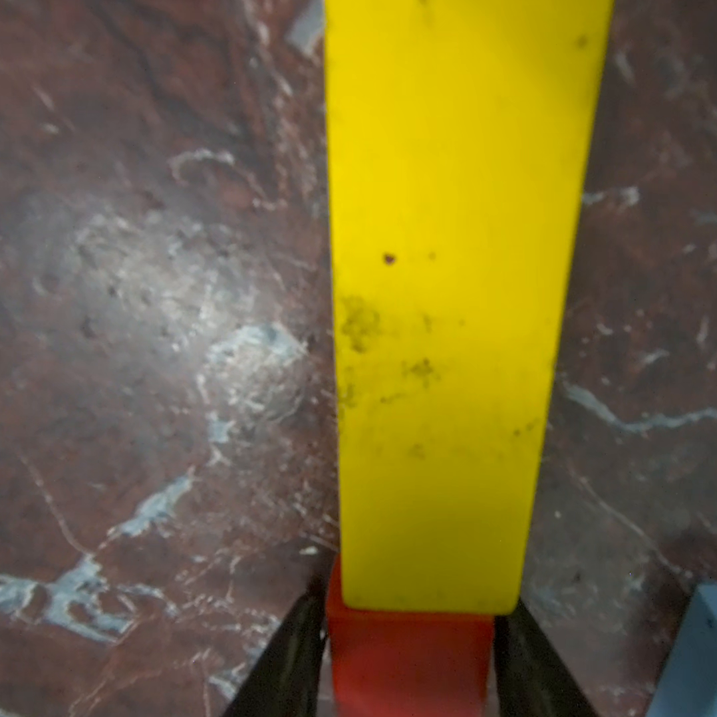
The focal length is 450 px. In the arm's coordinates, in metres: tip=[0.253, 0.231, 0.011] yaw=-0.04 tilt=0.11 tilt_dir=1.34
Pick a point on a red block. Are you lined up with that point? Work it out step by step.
Red block: at (410, 694)
Where the gripper would land: (408, 615)
Offset right in the image ≈ 0.000 m
Offset up in the image ≈ -0.004 m
Image right, in the arm's axes = (cos(yaw), sin(yaw)) = (cos(-0.04), sin(-0.04)) = (0.999, -0.040)
Image up, in the arm's axes = (-sin(yaw), cos(yaw)) = (0.040, 0.999)
Move = offset right × image right + offset up × image up = 0.000 × (0.999, -0.040) + (-0.004) × (0.040, 0.999) = (0.000, -0.004) m
Goal = tip + move = (0.253, 0.231) + (0.000, -0.004) = (0.253, 0.227) m
Length of the move = √(0.000² + (-0.004)²) = 0.004 m
Lined up (within 0.02 m)? 0.004 < 0.02, so yes
